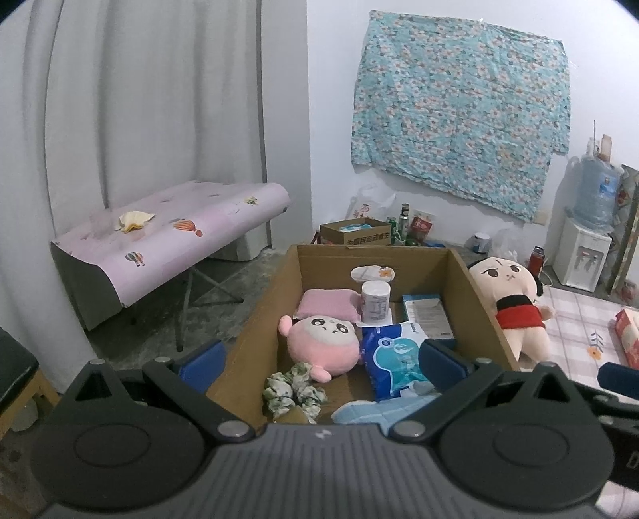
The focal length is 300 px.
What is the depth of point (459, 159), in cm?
150.7
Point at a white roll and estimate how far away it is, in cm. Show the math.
Pixel: (374, 300)
Edge pixels: (362, 302), (389, 302)
Size in the image = 389 - 362 = 27 px
Physical size ≈ 4.3 cm
Depth = focal length * physical size / size in the image = 300 * 4.3 / 27 = 47.8 cm
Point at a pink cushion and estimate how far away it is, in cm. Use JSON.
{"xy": [328, 304], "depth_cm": 50.4}
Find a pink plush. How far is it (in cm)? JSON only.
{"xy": [324, 343], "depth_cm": 36.2}
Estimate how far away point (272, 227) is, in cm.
164.6
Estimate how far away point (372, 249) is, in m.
0.52
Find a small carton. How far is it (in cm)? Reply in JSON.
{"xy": [356, 232], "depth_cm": 141.6}
